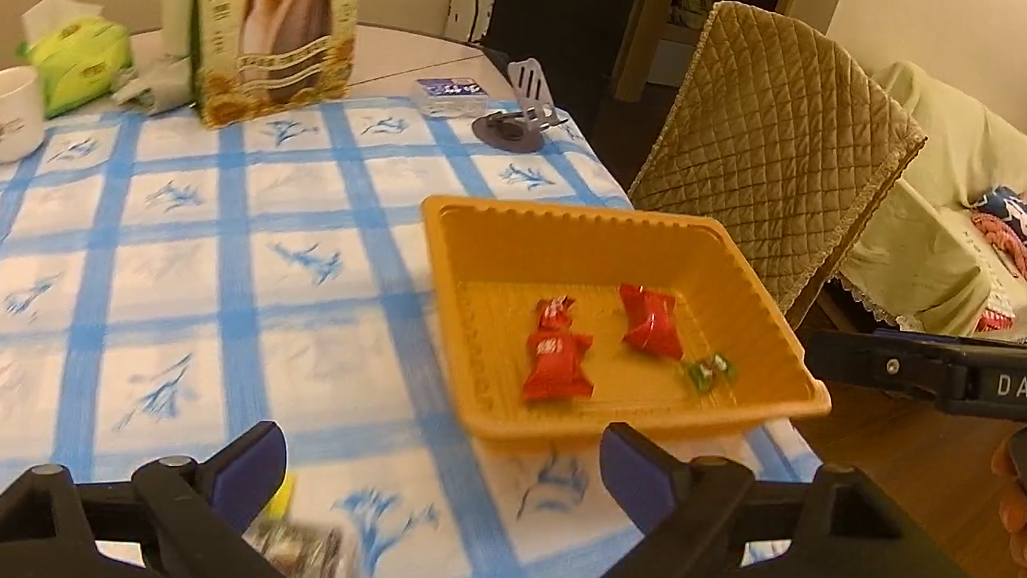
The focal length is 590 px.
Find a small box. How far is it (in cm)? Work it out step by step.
Location: (439, 96)
Edge pixels: (412, 97), (489, 97)
Apparent size = 489 - 412 = 77 px
Actual size ~ 9.2 cm
Depth = focal length * actual size / apparent size = 590 * 9.2 / 77 = 70.5 cm
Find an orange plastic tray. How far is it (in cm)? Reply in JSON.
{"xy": [500, 256], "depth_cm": 46.8}
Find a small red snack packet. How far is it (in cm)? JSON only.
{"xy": [649, 310], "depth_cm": 44.3}
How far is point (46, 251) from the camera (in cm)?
41.9
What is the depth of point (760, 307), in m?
0.422
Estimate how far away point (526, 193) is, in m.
0.590
